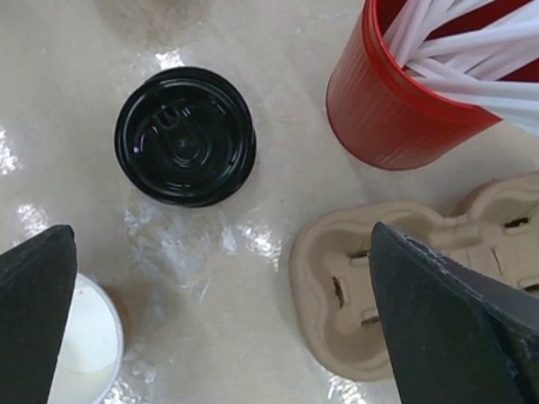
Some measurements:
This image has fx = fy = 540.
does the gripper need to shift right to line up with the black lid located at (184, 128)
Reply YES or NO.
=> NO
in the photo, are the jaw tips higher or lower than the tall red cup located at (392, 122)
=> The jaw tips are lower in the photo.
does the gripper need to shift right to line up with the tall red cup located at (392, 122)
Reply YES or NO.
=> YES
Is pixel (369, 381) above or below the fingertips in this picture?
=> In the picture, pixel (369, 381) is below the fingertips.
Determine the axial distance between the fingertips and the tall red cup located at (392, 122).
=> To be level with the tall red cup located at (392, 122), the gripper must still advance 14.1 centimeters.
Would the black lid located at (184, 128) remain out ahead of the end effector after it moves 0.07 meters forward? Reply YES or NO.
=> YES
